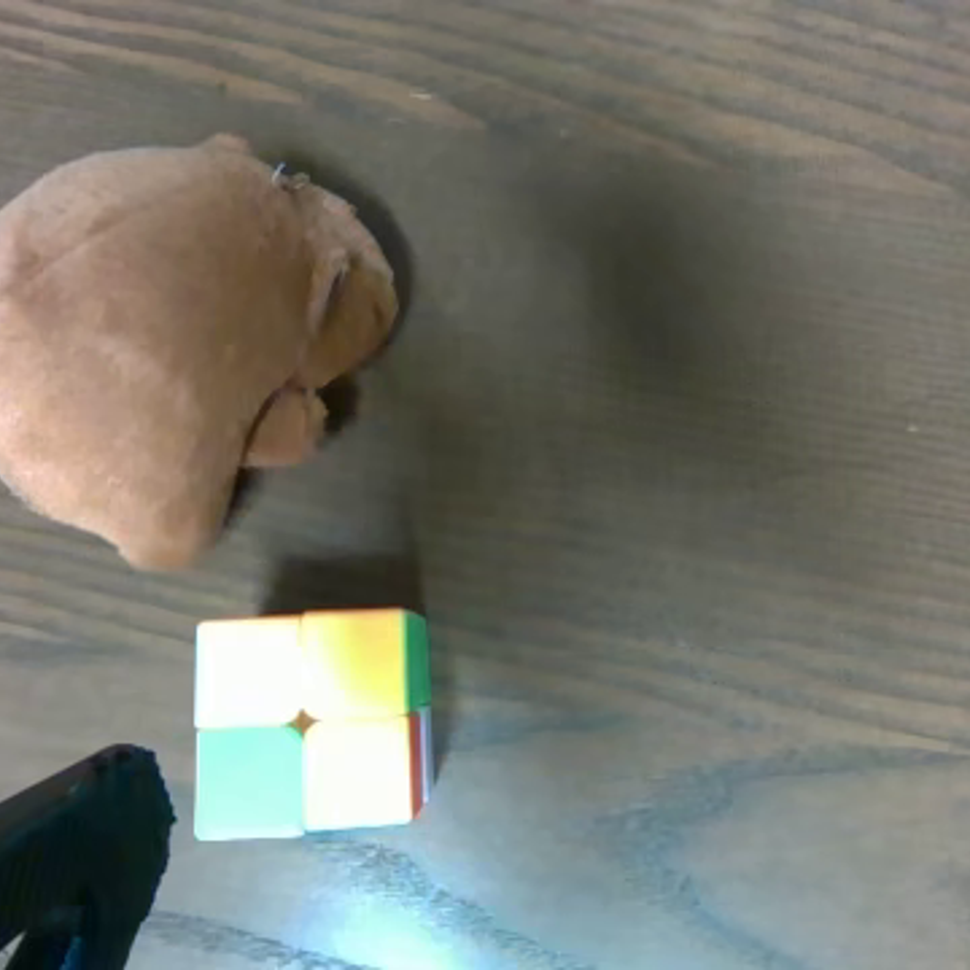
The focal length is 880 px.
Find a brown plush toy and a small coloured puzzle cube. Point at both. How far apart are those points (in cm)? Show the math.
Brown plush toy: pixel (138, 321), depth ≈ 18.6 cm
Small coloured puzzle cube: pixel (311, 683), depth ≈ 20.3 cm
Difference in the image plane ≈ 8.7 cm
Depth difference = 20.3 − 18.6 = 1.7 cm
Total distance = √(difference in the image plane² + depth difference²) = √(8.7² + 1.7²) = 8.9 cm
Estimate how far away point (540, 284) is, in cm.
27.9
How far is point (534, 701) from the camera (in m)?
0.26
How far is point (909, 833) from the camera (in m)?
0.25
